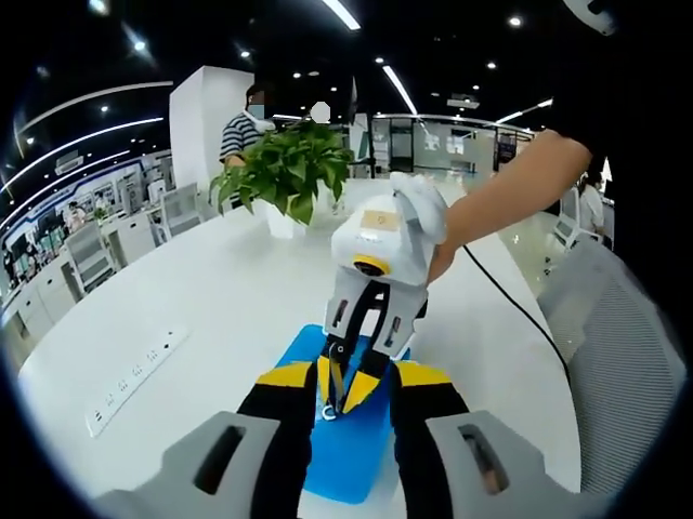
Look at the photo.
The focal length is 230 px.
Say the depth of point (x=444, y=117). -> about 4.86 m
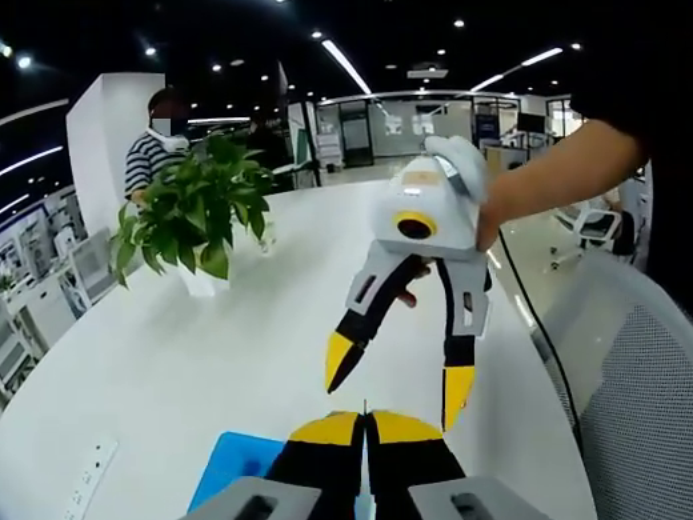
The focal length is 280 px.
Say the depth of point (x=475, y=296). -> about 0.19 m
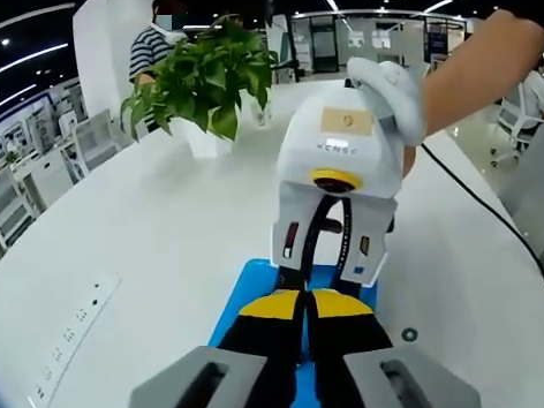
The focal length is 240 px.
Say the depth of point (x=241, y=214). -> about 0.39 m
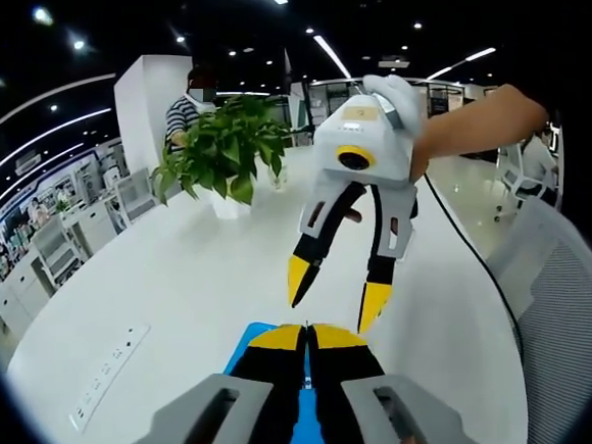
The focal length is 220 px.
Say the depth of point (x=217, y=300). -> about 0.34 m
